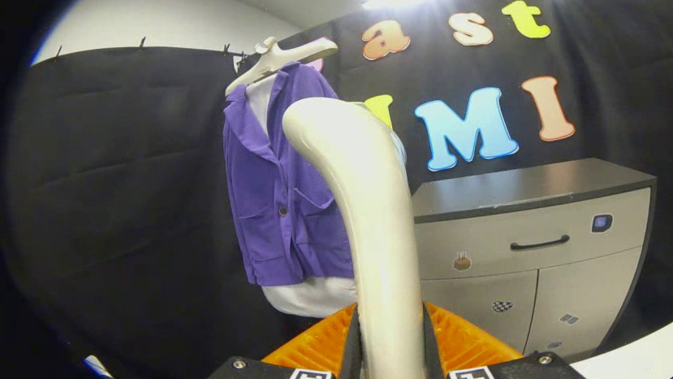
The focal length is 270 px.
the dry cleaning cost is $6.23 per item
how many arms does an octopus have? an octopus has eight arms.
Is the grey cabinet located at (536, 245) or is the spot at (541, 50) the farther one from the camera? Probably the spot at (541, 50).
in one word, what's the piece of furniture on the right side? cabinet
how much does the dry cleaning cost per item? it costs $6.23 per item.
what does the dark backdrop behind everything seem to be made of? it looks like it's made of black fabric.
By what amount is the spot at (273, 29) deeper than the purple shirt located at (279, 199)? Close to 187.0 cm.
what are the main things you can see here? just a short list purple jacket, hanger, cabinet, colorful letters, black curtain
